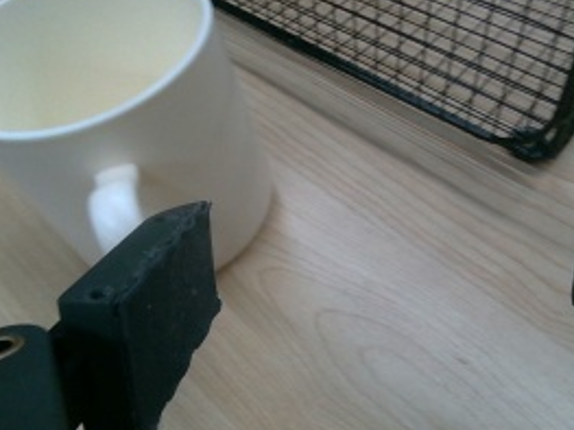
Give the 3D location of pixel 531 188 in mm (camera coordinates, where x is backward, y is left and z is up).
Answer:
(-193, -106, 11)

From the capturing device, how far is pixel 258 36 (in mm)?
285

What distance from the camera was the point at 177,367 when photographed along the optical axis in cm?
8.3

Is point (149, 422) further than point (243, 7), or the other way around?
point (243, 7)

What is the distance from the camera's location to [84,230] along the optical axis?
16.0cm

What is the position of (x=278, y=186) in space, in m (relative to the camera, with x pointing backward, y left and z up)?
(-0.219, 0.003, 0.013)

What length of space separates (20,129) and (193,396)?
0.109m

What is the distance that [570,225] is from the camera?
0.181 metres

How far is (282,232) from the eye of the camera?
8.09 inches

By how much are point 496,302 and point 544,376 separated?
3.0 centimetres

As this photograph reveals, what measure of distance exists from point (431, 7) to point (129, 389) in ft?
0.878

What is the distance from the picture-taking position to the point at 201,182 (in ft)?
0.522

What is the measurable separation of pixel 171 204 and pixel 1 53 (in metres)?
0.077

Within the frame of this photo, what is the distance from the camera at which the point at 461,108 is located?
22.4 centimetres

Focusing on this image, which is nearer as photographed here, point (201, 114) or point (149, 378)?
point (149, 378)

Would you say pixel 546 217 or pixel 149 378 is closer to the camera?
pixel 149 378

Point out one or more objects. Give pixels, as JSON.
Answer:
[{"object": "mug", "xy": [99, 101]}]

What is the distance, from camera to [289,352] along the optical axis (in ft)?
0.577
